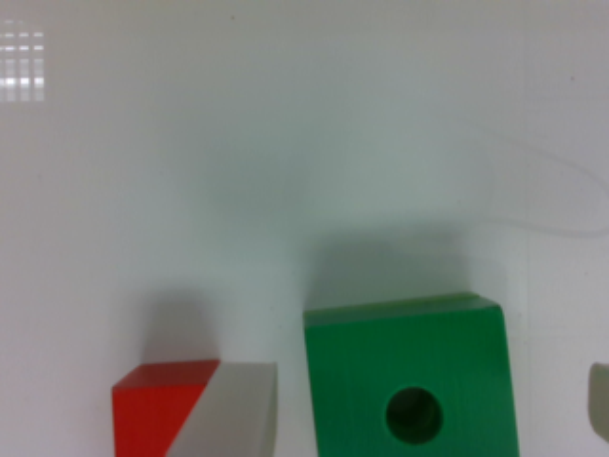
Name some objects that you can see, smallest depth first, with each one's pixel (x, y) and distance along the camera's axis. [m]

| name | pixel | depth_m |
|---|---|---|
| red block | [151, 404] | 0.172 |
| green block with hole | [415, 377] | 0.174 |

